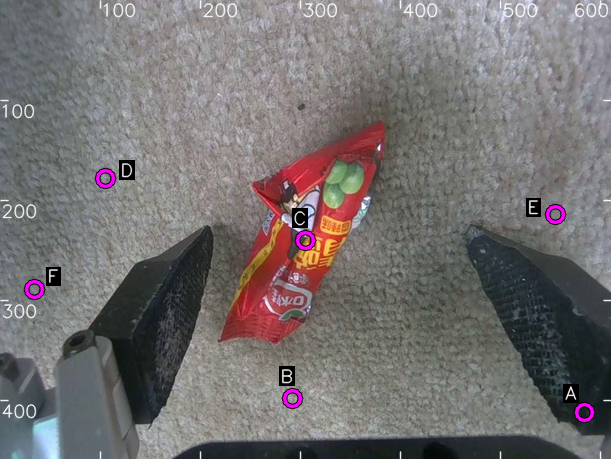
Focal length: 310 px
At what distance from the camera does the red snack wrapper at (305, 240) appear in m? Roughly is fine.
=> 0.11m
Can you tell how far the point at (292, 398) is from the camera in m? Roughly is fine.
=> 0.15m
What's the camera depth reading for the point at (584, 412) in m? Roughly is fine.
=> 0.07m
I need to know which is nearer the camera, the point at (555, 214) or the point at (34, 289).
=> the point at (555, 214)
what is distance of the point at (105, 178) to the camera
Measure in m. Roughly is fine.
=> 0.14m
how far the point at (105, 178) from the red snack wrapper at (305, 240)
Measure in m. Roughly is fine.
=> 0.09m
